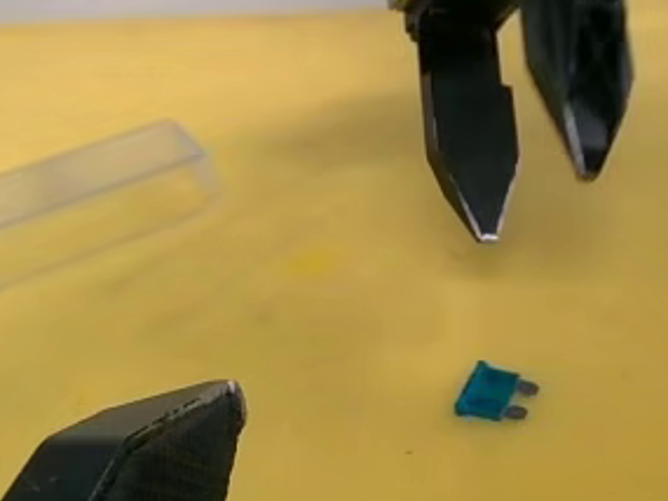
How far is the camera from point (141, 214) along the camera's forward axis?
353 millimetres

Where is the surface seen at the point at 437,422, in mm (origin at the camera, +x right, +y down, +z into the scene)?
(27, 44, 237)

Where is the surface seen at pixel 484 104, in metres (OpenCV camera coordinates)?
(0.049, -0.046, 0.300)

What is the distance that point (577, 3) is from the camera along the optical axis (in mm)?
226

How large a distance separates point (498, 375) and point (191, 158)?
16.4 cm

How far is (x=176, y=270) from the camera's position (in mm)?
323

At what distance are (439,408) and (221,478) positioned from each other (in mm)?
152

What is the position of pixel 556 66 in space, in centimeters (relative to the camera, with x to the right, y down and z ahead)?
(5.4, -4.4, 22.4)

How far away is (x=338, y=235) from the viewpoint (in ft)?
1.059

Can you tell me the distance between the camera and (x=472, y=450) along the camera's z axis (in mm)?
226

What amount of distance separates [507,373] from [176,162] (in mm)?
166

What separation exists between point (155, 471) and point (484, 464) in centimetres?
15.6

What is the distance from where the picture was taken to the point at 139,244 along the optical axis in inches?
13.42

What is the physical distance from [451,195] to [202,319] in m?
0.086

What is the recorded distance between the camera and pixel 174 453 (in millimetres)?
82

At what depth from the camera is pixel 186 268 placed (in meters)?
0.322

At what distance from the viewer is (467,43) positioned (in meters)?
0.306
